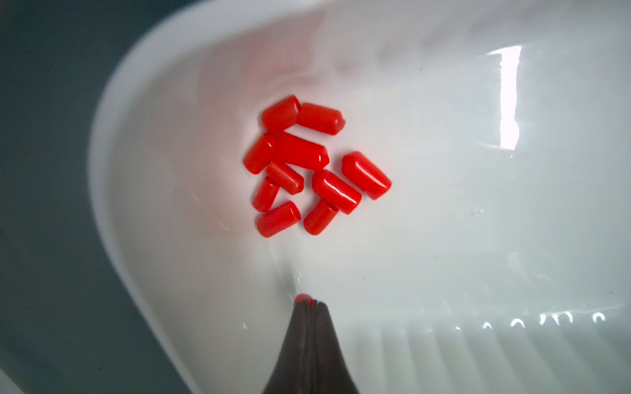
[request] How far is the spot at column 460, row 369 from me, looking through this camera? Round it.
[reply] 13 centimeters
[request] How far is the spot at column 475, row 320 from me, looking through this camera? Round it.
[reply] 13 centimeters
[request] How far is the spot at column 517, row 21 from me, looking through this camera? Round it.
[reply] 8 centimeters
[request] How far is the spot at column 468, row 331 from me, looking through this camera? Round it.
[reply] 13 centimeters
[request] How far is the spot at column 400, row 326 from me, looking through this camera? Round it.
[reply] 14 centimeters
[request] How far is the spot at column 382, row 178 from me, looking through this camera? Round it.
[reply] 10 centimeters
